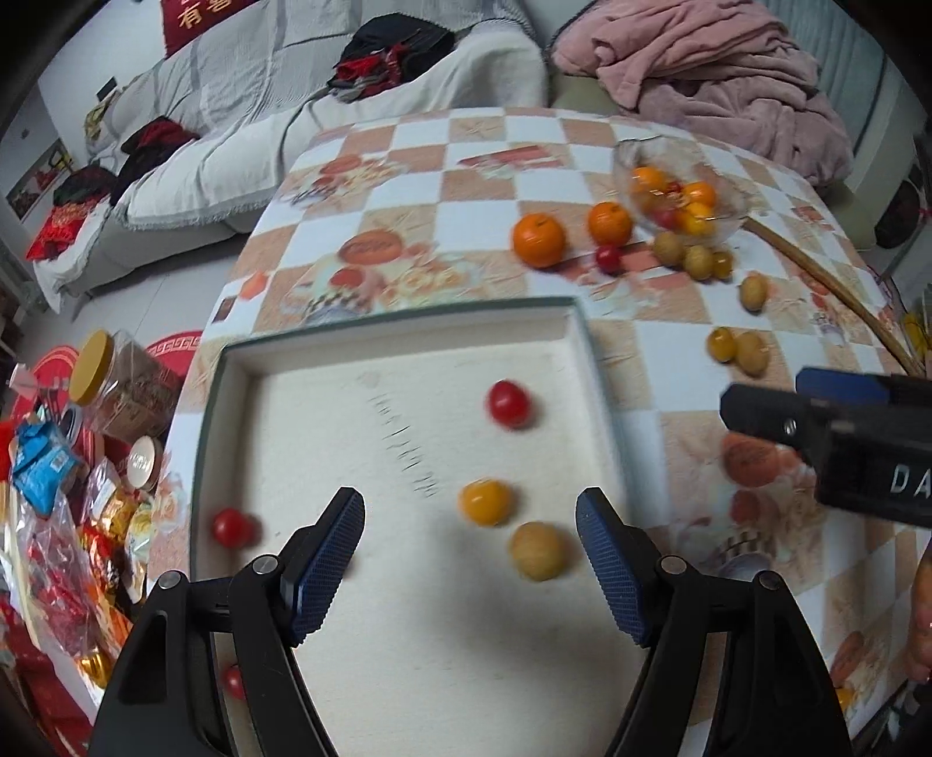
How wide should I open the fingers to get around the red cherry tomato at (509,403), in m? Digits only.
0.023
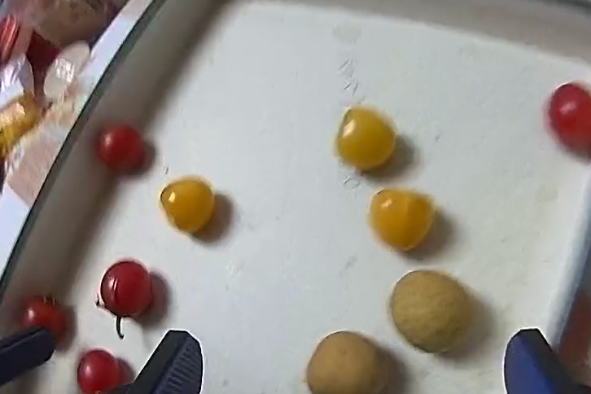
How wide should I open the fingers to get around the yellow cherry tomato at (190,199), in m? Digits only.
0.021
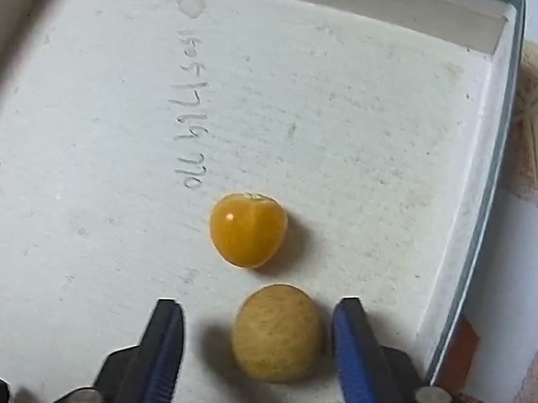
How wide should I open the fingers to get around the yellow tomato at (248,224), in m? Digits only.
0.021
